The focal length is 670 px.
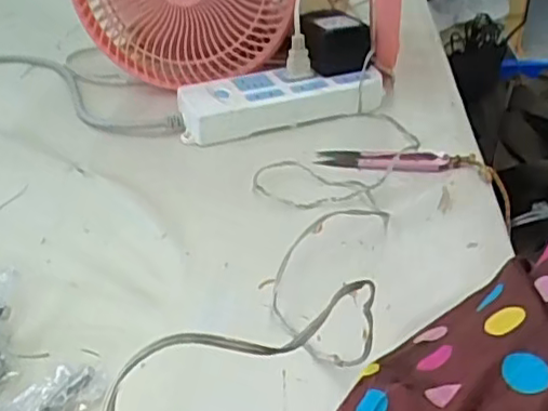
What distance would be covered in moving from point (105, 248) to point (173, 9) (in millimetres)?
298

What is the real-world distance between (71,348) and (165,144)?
24.5 cm

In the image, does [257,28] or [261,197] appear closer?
[261,197]

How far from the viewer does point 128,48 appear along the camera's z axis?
0.67 m

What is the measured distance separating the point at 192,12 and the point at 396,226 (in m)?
0.33

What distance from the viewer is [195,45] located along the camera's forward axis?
65.9 centimetres

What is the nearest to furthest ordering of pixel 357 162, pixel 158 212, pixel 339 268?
1. pixel 339 268
2. pixel 158 212
3. pixel 357 162

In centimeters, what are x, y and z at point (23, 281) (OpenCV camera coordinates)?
(-15.9, 4.8, 42.6)

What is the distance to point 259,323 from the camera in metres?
0.39

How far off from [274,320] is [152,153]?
23.3cm

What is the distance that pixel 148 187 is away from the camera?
0.51 meters

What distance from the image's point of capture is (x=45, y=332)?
0.38 meters

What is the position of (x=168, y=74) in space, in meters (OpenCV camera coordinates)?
(-0.104, -0.129, 0.659)

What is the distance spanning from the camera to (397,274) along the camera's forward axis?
1.359 feet

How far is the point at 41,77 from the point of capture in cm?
71.0

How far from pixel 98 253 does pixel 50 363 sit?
0.10m

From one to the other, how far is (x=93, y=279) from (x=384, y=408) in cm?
23.0

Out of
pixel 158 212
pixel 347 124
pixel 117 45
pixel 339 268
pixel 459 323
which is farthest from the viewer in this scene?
pixel 117 45

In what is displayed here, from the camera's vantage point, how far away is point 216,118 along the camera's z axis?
571 mm

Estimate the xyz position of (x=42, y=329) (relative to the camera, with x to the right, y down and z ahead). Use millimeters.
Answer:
(-132, 70, 383)

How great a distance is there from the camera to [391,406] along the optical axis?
0.25m

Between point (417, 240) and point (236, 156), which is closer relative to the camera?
point (417, 240)

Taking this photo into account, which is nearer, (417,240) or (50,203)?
(417,240)
